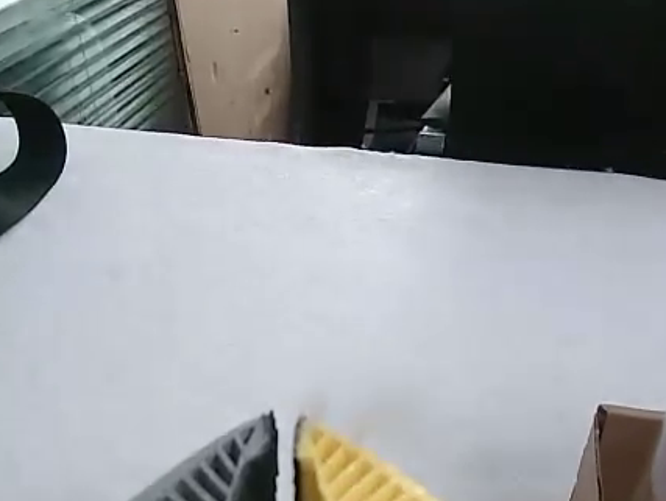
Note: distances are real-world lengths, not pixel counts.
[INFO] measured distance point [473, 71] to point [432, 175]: 0.166 meters
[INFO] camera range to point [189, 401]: 0.252 meters
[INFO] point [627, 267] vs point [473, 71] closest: point [627, 267]
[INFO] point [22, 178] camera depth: 0.348 meters
